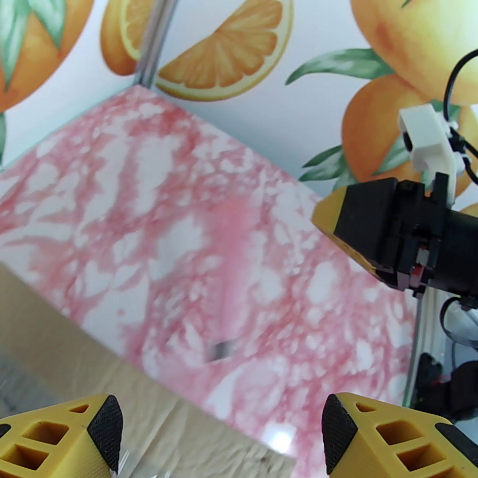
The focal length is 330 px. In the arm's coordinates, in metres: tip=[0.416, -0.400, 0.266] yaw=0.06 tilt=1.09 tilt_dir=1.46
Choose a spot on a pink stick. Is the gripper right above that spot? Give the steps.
Pink stick: at (230, 291)
Spot straight below the gripper: (155, 419)
Error right in the image ≈ 0.114 m
Error up in the image ≈ 0.175 m
Image right, in the arm's axes = (cos(yaw), sin(yaw)) = (cos(0.06), sin(0.06)) = (0.998, 0.060)
Image up, in the arm's axes = (-sin(yaw), cos(yaw)) = (-0.060, 0.998)
Move = error right × image right + error up × image up = 0.114 × (0.998, 0.060) + 0.175 × (-0.060, 0.998) = (0.103, 0.181) m
New position = tip + move = (0.416, -0.400) + (0.103, 0.181) = (0.519, -0.219) m
Length of the move = √(0.103² + 0.181²) = 0.208 m
Lined up (within 0.02 m)? 0.208 ≥ 0.02, so no
